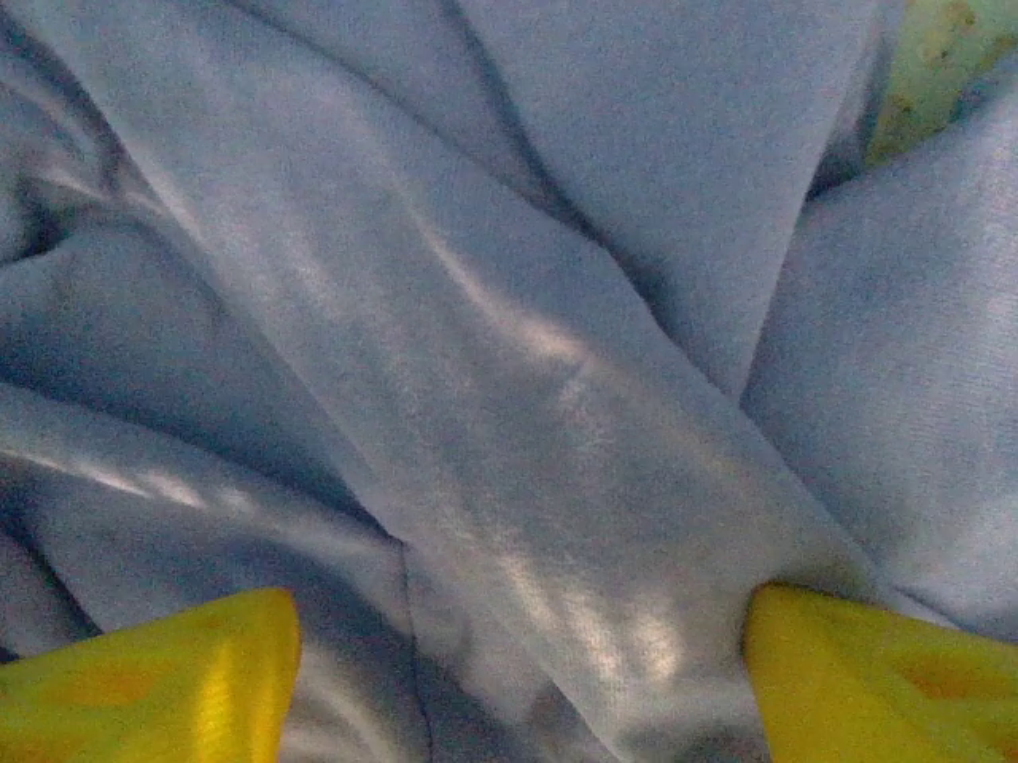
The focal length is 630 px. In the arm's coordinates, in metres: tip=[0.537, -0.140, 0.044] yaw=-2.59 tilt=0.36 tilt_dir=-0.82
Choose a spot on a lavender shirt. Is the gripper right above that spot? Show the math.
Lavender shirt: at (509, 350)
Going straight down, the gripper lands at: (520, 618)
Gap right in the image ~ 0.000 m
Gap up in the image ~ 0.040 m
Image right, in the arm's axes = (cos(yaw), sin(yaw)) = (cos(-2.59), sin(-2.59)) = (-0.852, -0.524)
Image up, in the arm's axes = (-sin(yaw), cos(yaw)) = (0.524, -0.852)
Move = gap right * image right + gap up * image up = 0.000 * (-0.852, -0.524) + 0.040 * (0.524, -0.852) = (0.021, -0.034) m
New position = tip + move = (0.537, -0.140) + (0.021, -0.034) = (0.558, -0.174) m
Length of the move = sqrt(0.021**2 + (-0.034)**2) = 0.040 m
Lined up (within 0.02 m)? 0.040 >= 0.02, so no
